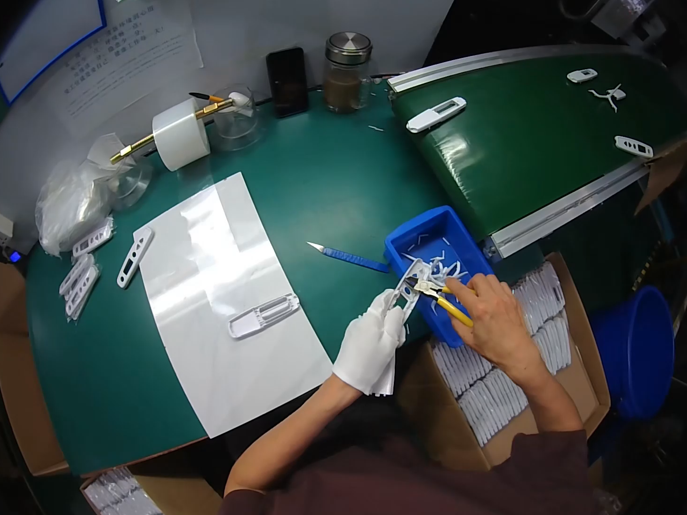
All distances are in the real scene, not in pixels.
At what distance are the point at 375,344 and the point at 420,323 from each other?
17.1 cm

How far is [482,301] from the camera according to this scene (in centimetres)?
30.8

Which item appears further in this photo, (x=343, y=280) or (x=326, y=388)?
(x=343, y=280)

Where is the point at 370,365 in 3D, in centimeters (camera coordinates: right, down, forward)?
(2.8, 12.0, 30.3)

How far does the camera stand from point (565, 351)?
0.507 metres

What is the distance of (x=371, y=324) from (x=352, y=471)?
0.579 feet

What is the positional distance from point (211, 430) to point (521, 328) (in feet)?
1.570

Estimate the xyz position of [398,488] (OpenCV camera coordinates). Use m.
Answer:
(0.047, 0.232, 0.219)

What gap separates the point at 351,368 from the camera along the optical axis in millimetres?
304

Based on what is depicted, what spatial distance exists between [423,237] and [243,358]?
36.2cm

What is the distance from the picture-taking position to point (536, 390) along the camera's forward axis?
0.267 meters

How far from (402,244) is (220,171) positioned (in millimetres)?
372

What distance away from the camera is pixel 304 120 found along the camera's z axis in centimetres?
58.3

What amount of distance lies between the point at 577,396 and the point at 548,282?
0.322 m

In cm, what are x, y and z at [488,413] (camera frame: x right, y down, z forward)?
(27.8, 30.7, 45.5)

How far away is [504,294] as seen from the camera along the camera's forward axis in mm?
314

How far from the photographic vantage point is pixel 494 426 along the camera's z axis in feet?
1.475

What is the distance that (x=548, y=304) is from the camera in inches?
21.19

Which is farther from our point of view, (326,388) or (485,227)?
(485,227)

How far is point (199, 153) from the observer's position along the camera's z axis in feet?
1.487

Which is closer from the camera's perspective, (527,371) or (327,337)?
(527,371)
